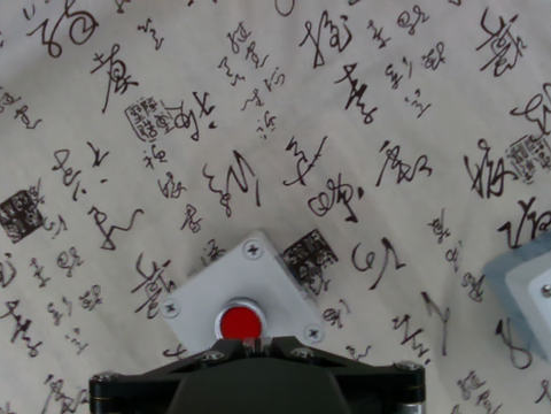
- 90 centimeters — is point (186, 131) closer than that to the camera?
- Yep
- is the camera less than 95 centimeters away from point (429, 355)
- Yep
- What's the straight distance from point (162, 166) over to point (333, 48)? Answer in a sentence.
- It's about 15.0 centimeters.
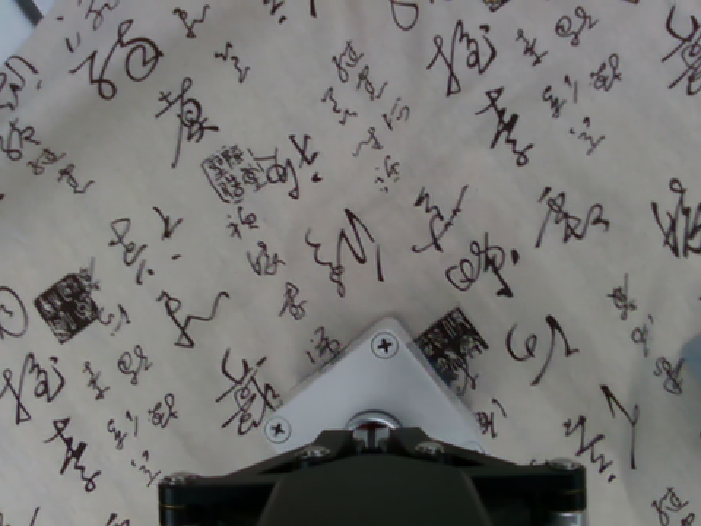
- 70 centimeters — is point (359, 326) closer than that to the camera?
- Yep
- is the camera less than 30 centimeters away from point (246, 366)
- Nope
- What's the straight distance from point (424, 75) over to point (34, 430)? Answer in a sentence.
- It's about 29.8 centimeters.
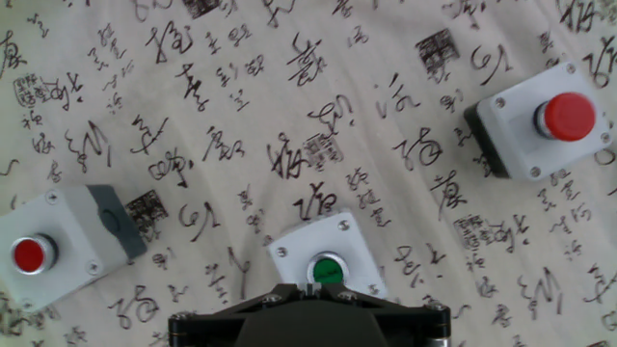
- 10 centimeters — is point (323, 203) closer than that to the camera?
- Nope
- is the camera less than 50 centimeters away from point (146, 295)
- Yep
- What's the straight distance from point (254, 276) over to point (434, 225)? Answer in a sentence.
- It's about 13.1 centimeters.
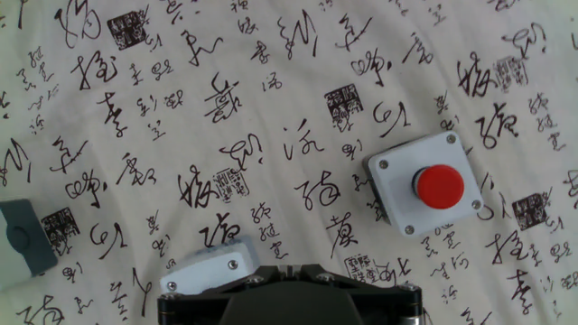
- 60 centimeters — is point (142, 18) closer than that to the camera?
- Yep
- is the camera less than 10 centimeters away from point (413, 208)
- Nope
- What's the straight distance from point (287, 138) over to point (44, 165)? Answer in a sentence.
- It's about 24.0 centimeters.
